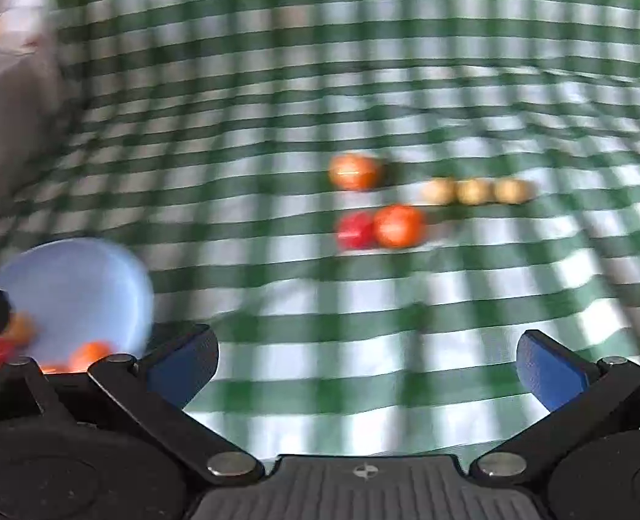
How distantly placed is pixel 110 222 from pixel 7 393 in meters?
0.395

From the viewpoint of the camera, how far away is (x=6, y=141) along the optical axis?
0.453 meters

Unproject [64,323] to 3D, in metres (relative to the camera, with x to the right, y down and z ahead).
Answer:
(-0.216, 0.056, 0.344)

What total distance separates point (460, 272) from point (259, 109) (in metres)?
0.334

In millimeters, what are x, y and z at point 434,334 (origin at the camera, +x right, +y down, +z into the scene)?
(81, 54, 319)

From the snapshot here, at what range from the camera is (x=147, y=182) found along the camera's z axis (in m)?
0.474

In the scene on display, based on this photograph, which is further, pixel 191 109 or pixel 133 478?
pixel 191 109

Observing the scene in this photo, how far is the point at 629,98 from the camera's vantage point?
49.5 cm

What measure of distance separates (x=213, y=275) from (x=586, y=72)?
57.2cm

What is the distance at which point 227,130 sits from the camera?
0.524m

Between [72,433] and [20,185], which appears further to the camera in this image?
[20,185]

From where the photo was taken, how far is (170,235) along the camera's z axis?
0.417m

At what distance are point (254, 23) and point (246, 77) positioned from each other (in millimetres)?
79

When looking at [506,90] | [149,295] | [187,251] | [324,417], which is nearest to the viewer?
[324,417]

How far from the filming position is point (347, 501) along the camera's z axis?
0.053 m

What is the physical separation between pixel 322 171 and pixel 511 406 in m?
0.289

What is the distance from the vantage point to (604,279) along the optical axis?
31.7cm

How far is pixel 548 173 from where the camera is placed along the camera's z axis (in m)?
0.416

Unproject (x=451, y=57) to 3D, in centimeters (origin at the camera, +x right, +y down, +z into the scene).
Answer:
(18.0, -28.2, 58.0)

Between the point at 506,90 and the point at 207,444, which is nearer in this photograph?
the point at 207,444

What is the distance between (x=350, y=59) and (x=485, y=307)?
0.421 metres

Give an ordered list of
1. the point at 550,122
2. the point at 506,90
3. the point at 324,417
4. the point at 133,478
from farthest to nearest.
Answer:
1. the point at 506,90
2. the point at 550,122
3. the point at 324,417
4. the point at 133,478

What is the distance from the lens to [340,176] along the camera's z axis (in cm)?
43.1
